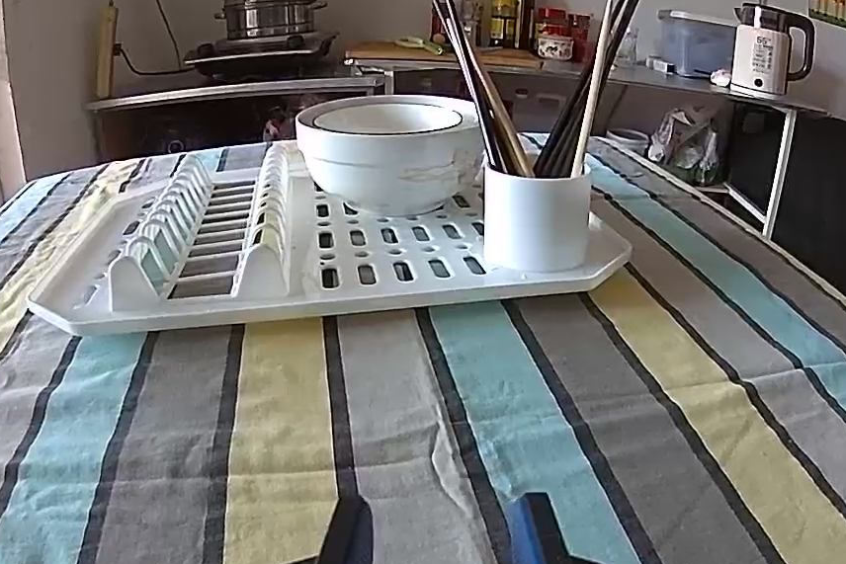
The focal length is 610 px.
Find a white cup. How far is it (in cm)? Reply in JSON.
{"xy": [538, 221], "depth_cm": 34.6}
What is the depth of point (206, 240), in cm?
41.5
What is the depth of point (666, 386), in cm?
28.8
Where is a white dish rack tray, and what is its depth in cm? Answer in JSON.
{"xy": [203, 249], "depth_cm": 39.9}
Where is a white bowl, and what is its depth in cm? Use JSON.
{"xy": [395, 155], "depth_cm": 39.2}
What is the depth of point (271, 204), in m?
0.409
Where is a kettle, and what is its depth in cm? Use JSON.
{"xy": [763, 43], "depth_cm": 114.3}
